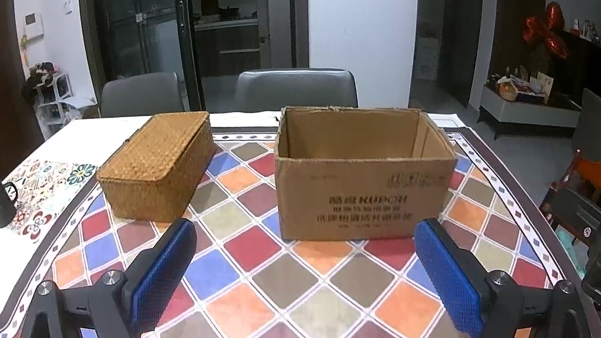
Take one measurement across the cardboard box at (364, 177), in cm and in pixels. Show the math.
Actual size ≈ 20.0 cm
Opposite edges: (364, 238), (366, 109)
Size in pixels = √((366 − 364)² + (238 − 109)²) = 129 px
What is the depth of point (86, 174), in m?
0.530
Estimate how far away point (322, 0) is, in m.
1.280
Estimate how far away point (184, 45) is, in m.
1.496
